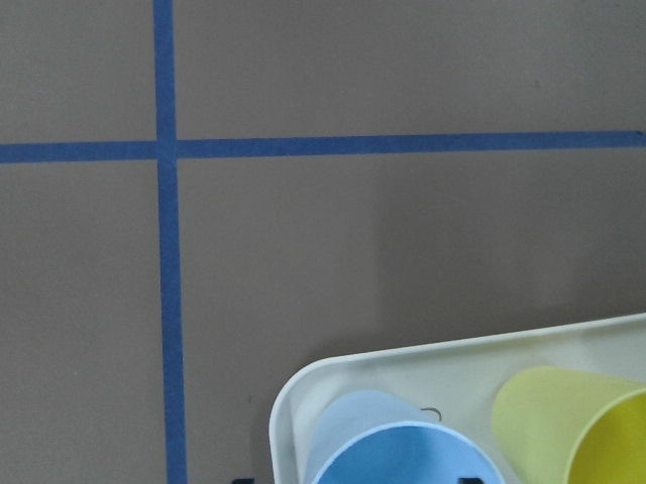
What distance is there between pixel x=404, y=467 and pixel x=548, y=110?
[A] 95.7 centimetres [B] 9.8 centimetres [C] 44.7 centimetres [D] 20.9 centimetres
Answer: D
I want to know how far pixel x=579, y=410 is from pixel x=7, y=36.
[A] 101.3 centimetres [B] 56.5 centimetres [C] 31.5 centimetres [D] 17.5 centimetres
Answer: C
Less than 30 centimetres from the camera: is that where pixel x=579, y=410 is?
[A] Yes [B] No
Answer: A
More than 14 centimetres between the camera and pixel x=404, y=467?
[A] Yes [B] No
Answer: A
